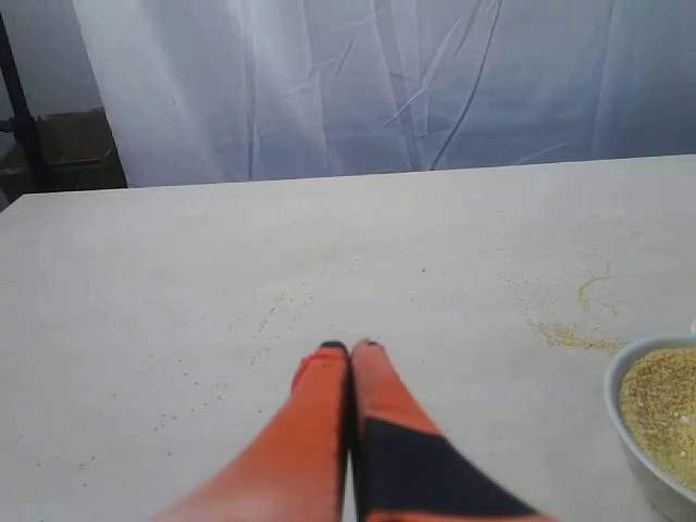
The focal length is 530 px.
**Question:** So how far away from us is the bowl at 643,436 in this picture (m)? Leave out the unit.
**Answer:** 0.264

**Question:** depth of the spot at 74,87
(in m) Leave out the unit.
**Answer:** 0.857

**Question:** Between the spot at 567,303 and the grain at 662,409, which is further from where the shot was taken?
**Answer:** spot at 567,303

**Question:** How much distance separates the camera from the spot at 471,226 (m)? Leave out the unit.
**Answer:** 0.558

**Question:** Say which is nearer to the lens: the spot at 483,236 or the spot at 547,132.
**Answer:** spot at 483,236

